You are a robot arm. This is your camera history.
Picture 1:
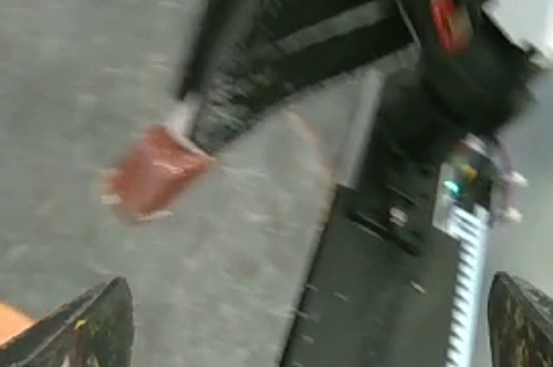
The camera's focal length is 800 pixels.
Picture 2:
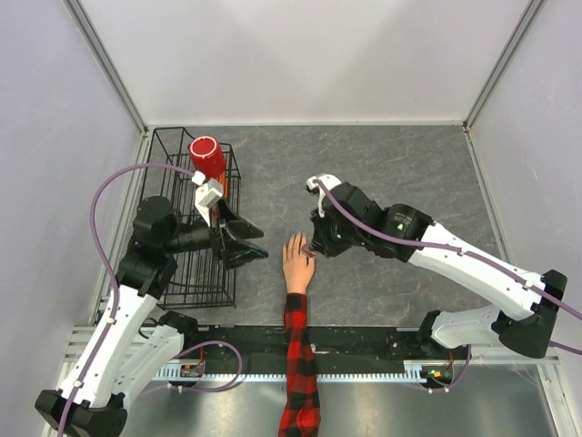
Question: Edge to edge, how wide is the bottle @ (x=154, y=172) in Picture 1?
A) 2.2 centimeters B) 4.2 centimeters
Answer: A)

